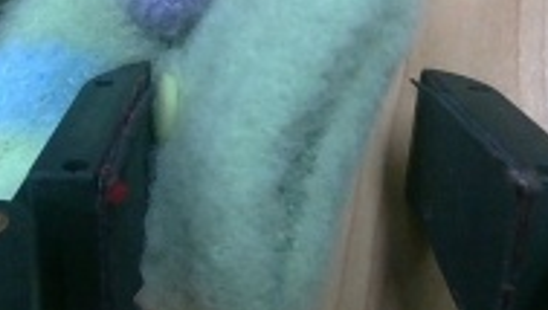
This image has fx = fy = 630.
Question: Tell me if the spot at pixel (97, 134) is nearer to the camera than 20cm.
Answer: Yes.

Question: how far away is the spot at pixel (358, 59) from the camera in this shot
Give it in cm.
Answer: 9.0cm.

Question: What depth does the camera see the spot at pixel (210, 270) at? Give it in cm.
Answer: 8.3cm.

